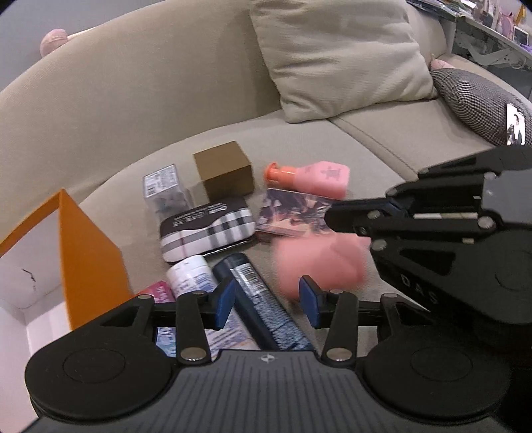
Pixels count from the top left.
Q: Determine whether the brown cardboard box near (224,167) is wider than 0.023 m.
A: Yes.
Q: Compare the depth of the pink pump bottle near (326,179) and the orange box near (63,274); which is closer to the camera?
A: The orange box.
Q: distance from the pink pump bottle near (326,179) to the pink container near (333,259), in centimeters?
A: 9.7 cm.
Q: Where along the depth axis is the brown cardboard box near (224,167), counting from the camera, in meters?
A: 0.260 m.
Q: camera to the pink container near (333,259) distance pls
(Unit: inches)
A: 7.1 in.
